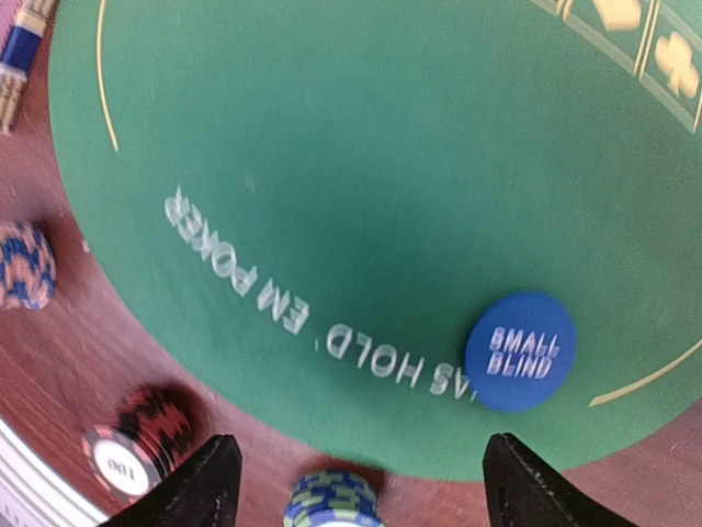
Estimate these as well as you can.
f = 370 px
The left/right displacement of the blue disc near 520,350 relative to the tool tip is 0.061 metres to the right.
Measured along the approach axis, the fingertips are short of the blue disc near 520,350 by 0.044 metres.
